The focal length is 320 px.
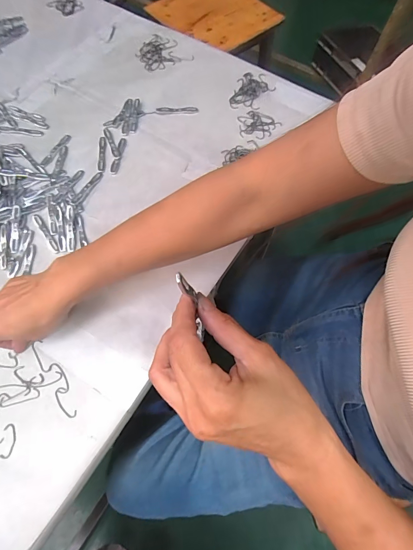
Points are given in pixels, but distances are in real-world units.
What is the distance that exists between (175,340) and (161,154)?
0.382 meters

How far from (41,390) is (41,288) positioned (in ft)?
0.419

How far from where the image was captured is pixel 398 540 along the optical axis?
195 millimetres

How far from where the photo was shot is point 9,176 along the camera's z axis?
455 mm

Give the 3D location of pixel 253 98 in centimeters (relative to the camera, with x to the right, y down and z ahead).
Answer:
(8.0, -30.2, 54.6)

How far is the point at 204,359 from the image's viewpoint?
183 mm

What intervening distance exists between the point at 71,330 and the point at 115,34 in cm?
57.1

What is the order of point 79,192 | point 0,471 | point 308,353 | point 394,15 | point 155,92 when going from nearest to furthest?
point 0,471
point 308,353
point 79,192
point 155,92
point 394,15

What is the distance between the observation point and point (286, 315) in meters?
0.485

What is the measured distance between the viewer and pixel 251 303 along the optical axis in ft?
1.823

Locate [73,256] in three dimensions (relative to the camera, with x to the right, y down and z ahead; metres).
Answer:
(-0.133, -0.019, 0.319)

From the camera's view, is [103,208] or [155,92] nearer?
[103,208]

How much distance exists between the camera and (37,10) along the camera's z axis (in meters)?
0.627

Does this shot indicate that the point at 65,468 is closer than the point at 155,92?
Yes

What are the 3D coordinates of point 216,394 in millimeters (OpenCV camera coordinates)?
(5, 65, 174)

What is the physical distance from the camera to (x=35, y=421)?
0.346 m

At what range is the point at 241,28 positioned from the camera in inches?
35.20

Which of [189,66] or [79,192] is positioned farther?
[189,66]

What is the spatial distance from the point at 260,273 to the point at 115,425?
34.8 centimetres

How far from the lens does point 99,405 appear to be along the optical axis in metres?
0.357

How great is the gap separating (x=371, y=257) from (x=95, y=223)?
0.379m

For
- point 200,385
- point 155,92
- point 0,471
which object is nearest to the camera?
point 200,385

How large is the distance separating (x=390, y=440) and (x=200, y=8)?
1137mm
